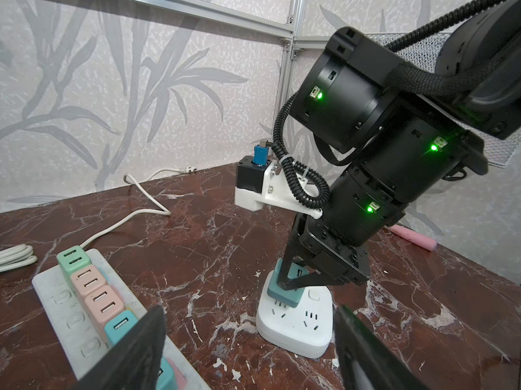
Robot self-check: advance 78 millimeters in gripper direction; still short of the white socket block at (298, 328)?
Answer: Yes
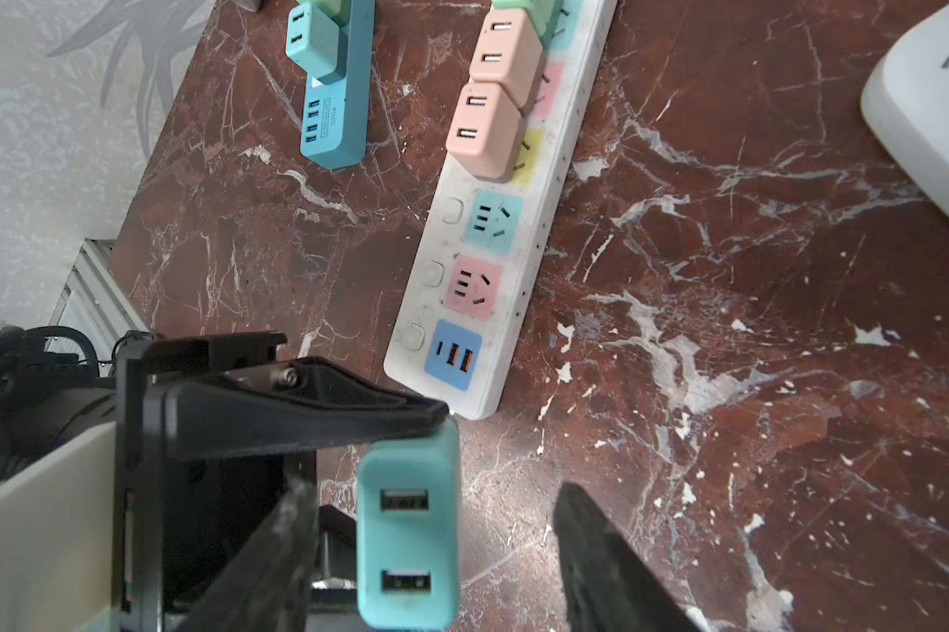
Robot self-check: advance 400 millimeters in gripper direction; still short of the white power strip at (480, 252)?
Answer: No
